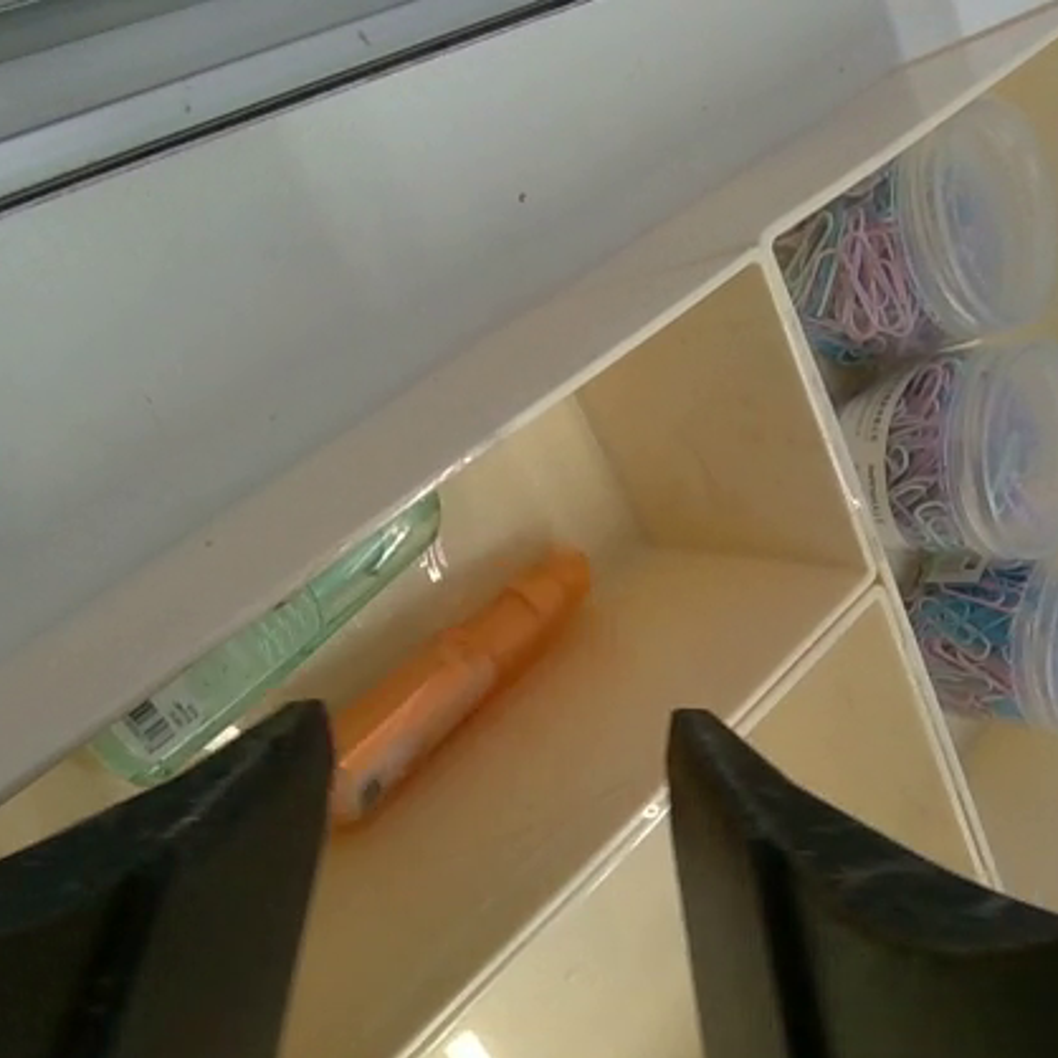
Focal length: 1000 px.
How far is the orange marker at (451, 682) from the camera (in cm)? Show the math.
Physical size ≈ 1.8 cm
Opposite edges: (420, 649), (475, 708)
Size in the image = √((475 - 420)² + (708 - 649)²) = 81 px
Depth = focal length × physical size / size in the image = 1000 × 1.8 / 81 = 22.2 cm
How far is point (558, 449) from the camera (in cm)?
24.5
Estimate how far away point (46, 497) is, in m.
0.183
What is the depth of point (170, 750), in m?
0.183
